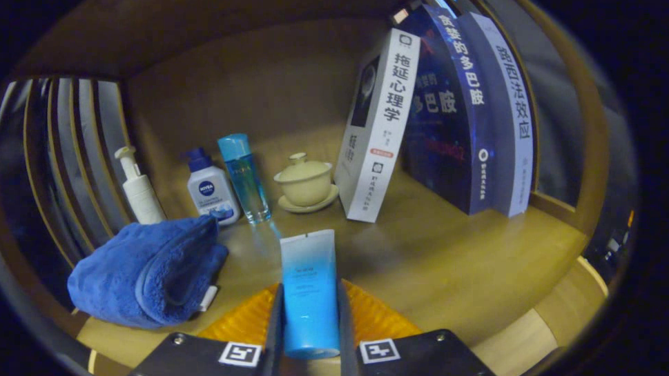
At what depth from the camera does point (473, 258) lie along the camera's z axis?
5.94 inches

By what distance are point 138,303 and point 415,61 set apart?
0.330 metres

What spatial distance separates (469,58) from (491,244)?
198mm

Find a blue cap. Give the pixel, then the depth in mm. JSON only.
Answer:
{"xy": [198, 160], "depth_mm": 275}

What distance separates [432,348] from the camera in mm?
53

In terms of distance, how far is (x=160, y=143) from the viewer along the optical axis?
1.001 ft

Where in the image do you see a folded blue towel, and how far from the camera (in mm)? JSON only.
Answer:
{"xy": [152, 270], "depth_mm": 107}

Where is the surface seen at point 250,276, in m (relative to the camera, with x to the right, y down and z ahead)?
(-0.075, 0.093, 0.182)

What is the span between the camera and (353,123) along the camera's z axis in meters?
0.300

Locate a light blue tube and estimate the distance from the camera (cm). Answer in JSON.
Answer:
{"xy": [308, 287], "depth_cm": 11.7}

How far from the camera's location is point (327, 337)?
85 millimetres

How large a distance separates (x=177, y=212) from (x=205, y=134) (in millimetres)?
177

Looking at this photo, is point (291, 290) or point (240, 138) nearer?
point (291, 290)

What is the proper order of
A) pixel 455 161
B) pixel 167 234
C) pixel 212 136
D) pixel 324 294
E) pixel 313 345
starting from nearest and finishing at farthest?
1. pixel 313 345
2. pixel 324 294
3. pixel 167 234
4. pixel 455 161
5. pixel 212 136

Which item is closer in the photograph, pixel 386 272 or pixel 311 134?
pixel 386 272

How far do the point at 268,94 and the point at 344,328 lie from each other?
14.19 inches

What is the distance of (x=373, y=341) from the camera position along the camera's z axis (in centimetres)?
6.8

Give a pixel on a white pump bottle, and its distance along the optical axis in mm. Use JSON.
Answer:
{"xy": [139, 188], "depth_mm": 227}

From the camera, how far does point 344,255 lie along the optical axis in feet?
0.641

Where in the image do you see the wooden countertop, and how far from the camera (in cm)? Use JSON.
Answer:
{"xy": [452, 252], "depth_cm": 16.6}

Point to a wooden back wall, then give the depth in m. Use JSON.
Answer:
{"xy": [253, 86], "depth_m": 0.314}

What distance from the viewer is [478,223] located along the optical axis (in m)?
0.193

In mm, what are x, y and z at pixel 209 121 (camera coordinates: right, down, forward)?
(-201, -129, 316)
